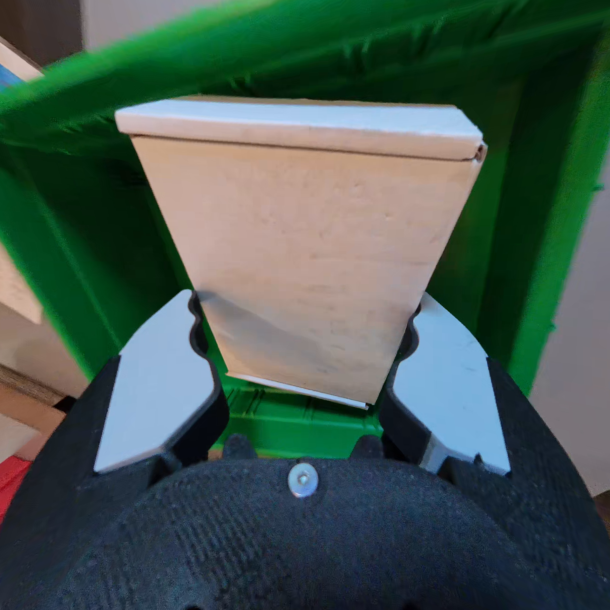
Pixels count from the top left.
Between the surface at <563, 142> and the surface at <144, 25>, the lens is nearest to the surface at <563, 142>.
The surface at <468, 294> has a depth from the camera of 19 centimeters.
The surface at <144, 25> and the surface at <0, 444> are 59 centimeters apart.
